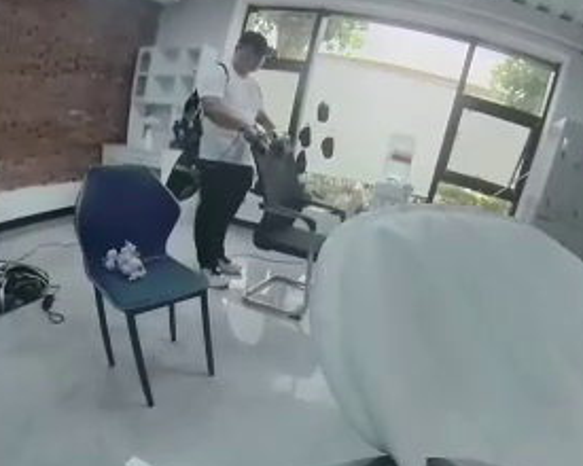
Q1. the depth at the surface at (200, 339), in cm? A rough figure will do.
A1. 208 cm

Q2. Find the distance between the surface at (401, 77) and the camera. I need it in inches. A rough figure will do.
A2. 161 in

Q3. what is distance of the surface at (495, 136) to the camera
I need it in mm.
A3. 3695 mm

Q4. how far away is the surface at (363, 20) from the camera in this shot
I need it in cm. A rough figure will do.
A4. 416 cm

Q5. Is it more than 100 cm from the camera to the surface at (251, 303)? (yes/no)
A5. yes

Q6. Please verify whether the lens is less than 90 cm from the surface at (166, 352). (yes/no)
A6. no

